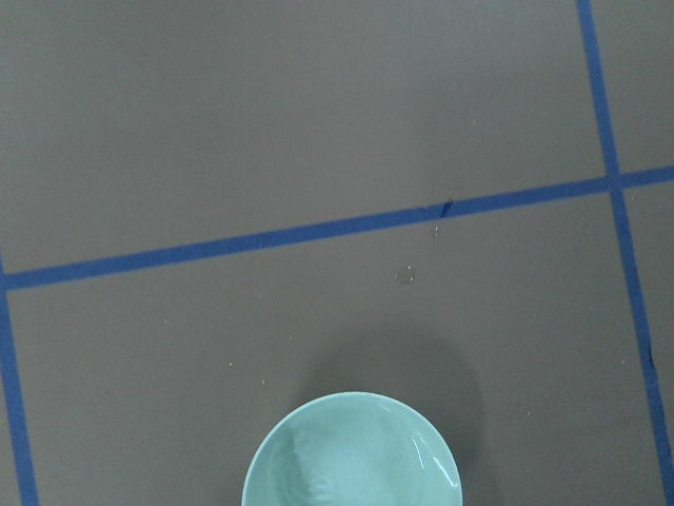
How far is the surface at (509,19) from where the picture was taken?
33.1cm
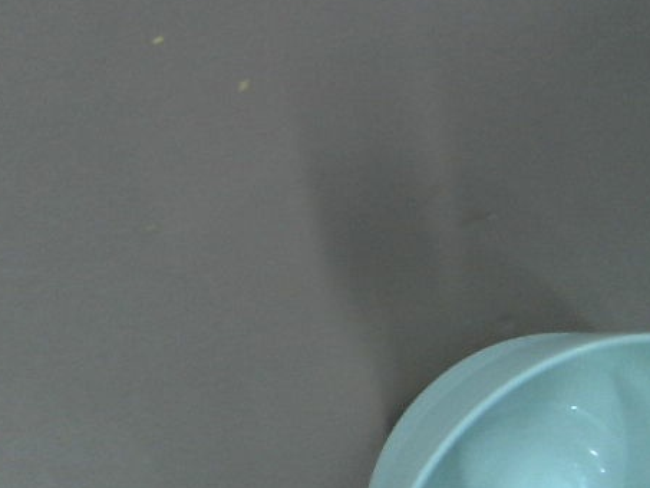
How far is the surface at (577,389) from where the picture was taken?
21.0cm
